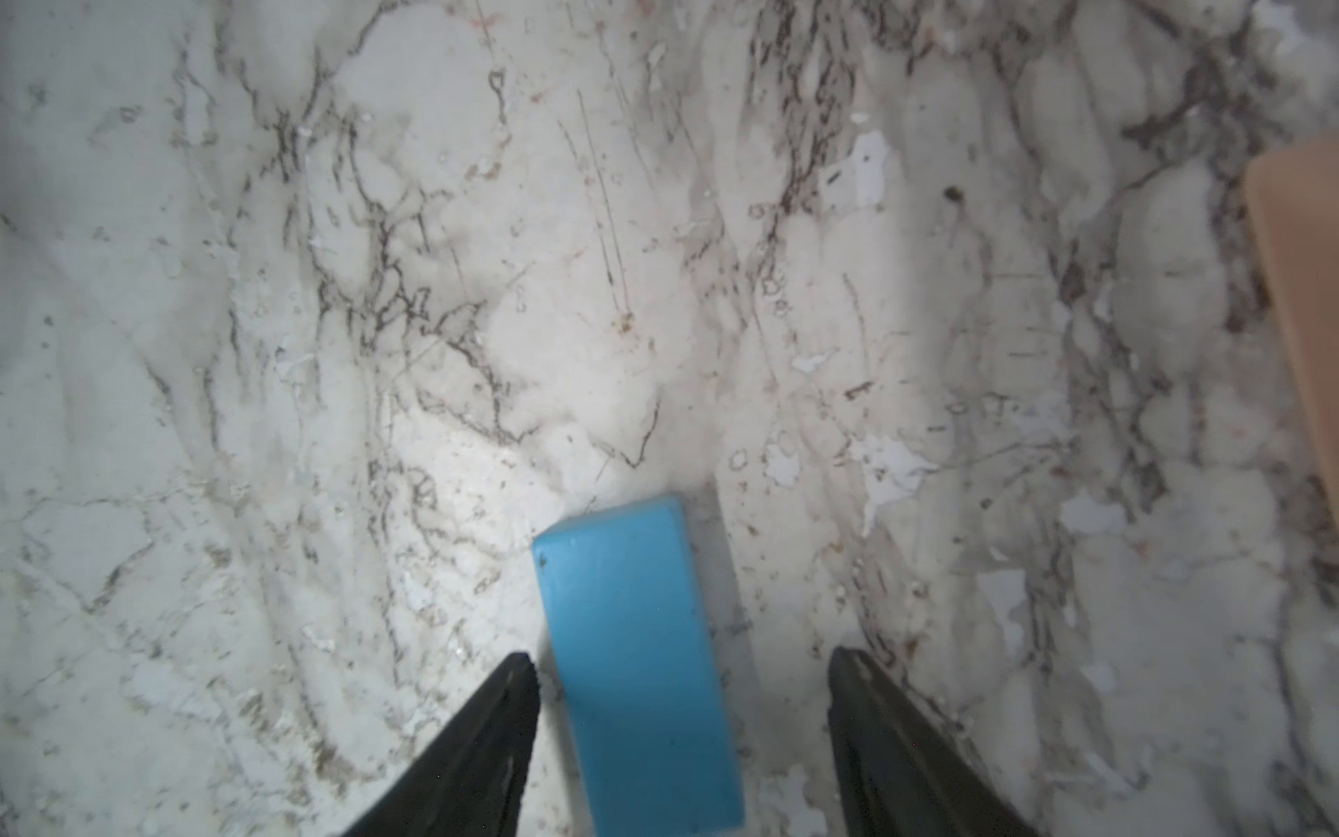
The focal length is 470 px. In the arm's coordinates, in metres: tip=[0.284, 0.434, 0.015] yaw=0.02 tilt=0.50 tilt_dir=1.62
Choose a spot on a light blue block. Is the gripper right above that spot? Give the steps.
Light blue block: pixel (621, 594)
Going straight down, the gripper lands at: (675, 683)
Error right in the image ≈ -0.010 m
Error up in the image ≈ 0.019 m
Image right, in the arm's axes = (cos(yaw), sin(yaw)) = (cos(0.02), sin(0.02)) = (1.000, 0.020)
Image up, in the arm's axes = (-sin(yaw), cos(yaw)) = (-0.020, 1.000)
Move = error right × image right + error up × image up = -0.010 × (1.000, 0.020) + 0.019 × (-0.020, 1.000) = (-0.010, 0.019) m
Target = tip + move = (0.284, 0.434) + (-0.010, 0.019) = (0.274, 0.453) m
Length of the move = √((-0.010)² + 0.019²) = 0.021 m
Lined up (within 0.02 m)? 0.021 ≥ 0.02, so no
